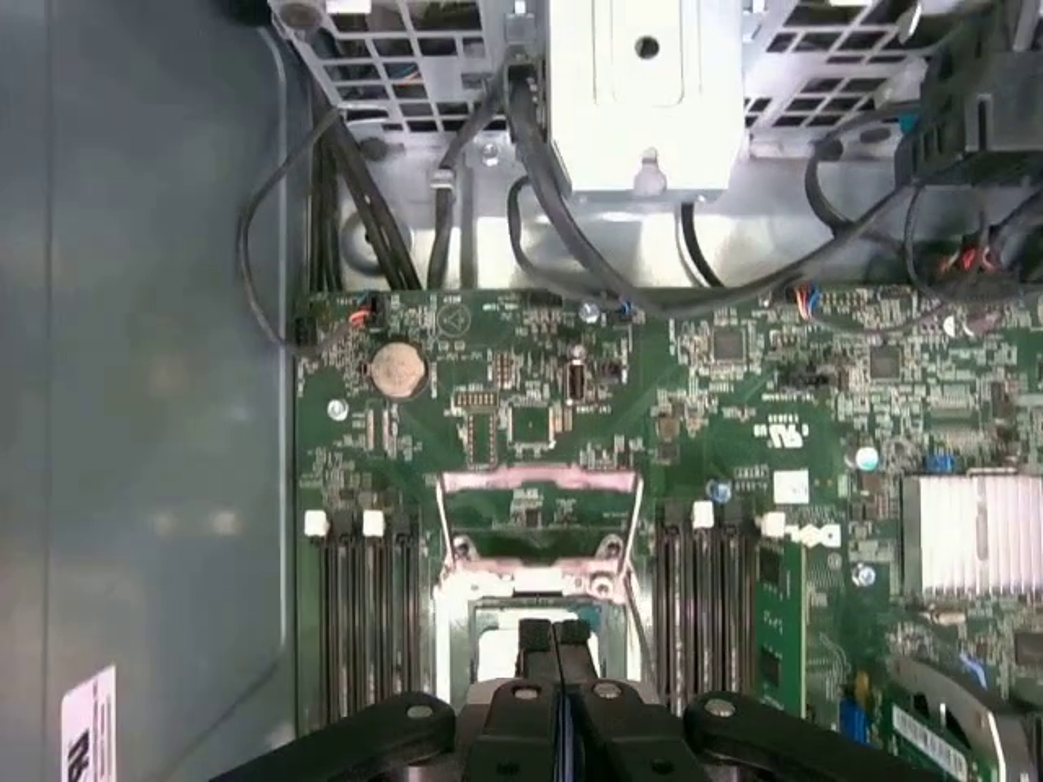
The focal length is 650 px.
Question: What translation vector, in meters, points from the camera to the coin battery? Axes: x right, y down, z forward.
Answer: (-0.043, -0.011, 0.236)

